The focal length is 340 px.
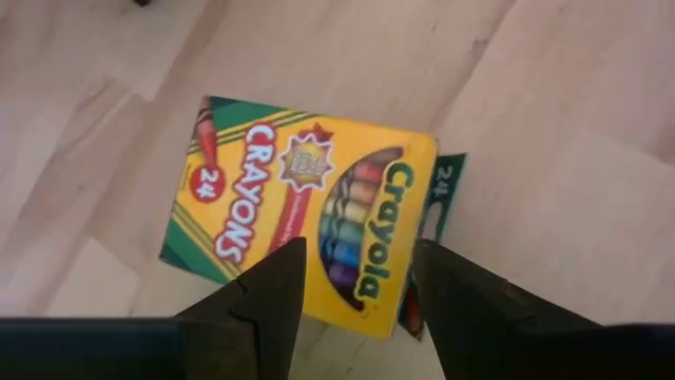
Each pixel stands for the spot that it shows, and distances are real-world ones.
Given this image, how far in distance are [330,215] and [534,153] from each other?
0.277ft

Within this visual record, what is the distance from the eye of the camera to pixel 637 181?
0.123 meters

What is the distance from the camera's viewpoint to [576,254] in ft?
0.412

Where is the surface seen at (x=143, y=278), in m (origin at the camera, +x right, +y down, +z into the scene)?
(-0.096, 0.044, 0.171)

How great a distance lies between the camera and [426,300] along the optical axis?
9.4 centimetres

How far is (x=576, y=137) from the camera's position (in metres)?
0.130

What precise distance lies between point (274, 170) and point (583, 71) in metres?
0.125

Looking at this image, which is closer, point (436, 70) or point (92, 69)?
point (436, 70)

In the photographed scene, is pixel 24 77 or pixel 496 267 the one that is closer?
pixel 496 267

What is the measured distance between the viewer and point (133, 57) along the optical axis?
18.8cm

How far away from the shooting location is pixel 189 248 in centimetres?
12.9

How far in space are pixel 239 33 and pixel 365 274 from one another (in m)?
0.136

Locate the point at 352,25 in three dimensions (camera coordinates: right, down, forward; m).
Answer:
(0.009, -0.077, 0.157)

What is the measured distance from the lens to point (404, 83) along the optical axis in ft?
0.487

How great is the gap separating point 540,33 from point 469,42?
0.089 ft

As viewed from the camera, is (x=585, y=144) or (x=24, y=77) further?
(x=24, y=77)

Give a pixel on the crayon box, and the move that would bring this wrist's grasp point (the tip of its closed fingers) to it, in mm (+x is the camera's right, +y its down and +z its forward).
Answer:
[306,228], offset (-20, -6, 9)

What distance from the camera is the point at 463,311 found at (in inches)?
2.91
